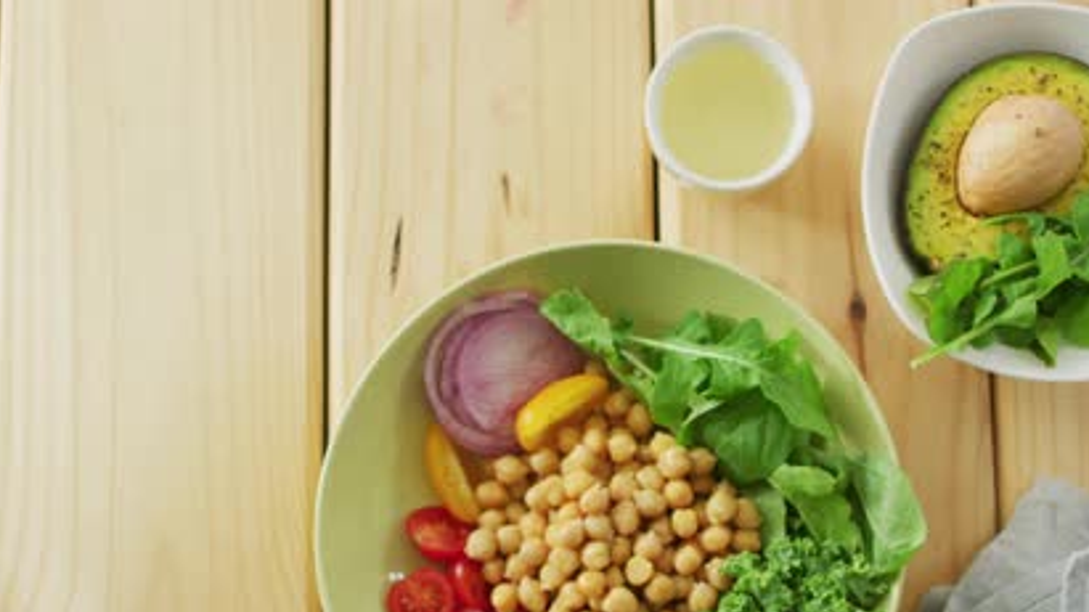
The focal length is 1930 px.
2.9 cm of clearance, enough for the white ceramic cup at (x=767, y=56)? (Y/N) N.
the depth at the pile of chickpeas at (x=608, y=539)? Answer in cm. 74.8
